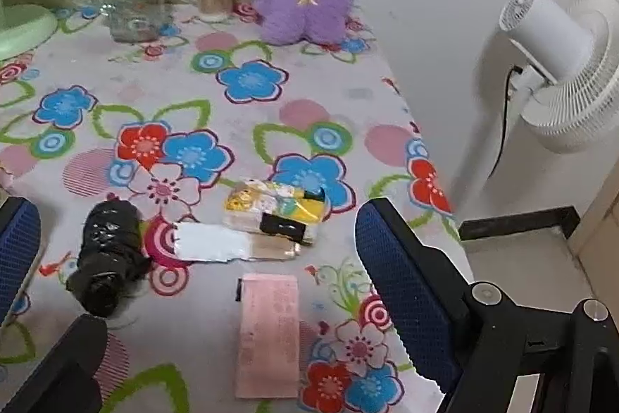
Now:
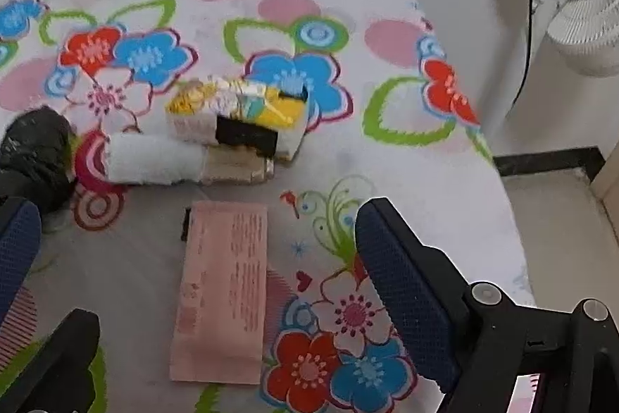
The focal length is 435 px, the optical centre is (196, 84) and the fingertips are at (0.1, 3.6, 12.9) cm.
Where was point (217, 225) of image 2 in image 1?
[263, 291]
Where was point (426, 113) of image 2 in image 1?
[411, 204]
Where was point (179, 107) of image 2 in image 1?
[233, 206]
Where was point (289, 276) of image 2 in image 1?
[314, 325]
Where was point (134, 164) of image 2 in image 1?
[198, 247]
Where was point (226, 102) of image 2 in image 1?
[268, 203]
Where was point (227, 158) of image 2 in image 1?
[266, 242]
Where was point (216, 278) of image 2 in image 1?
[265, 328]
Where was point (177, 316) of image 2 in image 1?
[239, 355]
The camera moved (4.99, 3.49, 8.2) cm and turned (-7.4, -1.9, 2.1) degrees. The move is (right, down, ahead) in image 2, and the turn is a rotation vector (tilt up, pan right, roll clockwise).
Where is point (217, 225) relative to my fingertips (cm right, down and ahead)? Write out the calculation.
Match in image 1: (263, 291)
Lens distortion: too large to triangulate
Depth by eye ≈ 20.9 cm
Right of the camera ≈ 1.1 cm
Down from the camera ≈ 7.0 cm
Offset = (right, down, depth) − fingertips = (1.1, 7.0, 20.9) − (0.1, 3.6, 12.9) = (1.0, 3.4, 8.0) cm
Between the fingers? no
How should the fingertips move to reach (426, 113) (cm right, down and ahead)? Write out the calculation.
Match in image 1: (411, 204)
Lens distortion: too large to triangulate
Depth by eye ≈ 25.7 cm
Right of the camera ≈ 15.1 cm
Down from the camera ≈ 1.9 cm
Offset = (right, down, depth) − fingertips = (15.1, 1.9, 25.7) − (0.1, 3.6, 12.9) = (15.0, -1.7, 12.8) cm
Between the fingers? no
